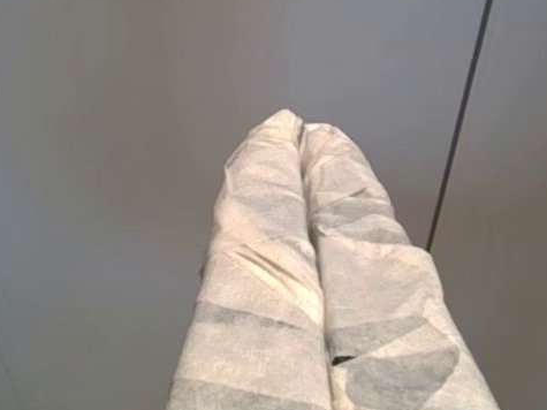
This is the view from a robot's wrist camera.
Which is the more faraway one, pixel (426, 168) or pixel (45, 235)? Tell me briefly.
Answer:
Pixel (45, 235) sits farther back.
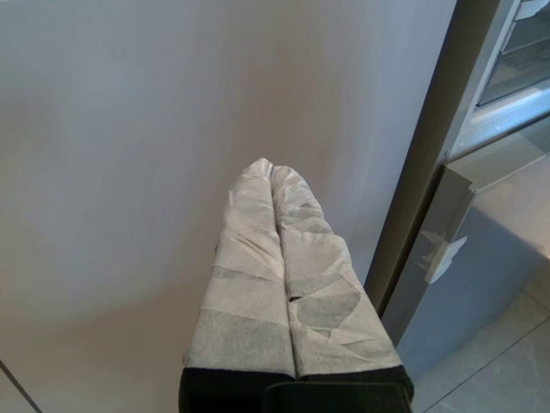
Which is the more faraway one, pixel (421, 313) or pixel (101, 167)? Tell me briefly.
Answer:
Pixel (421, 313) sits farther back.
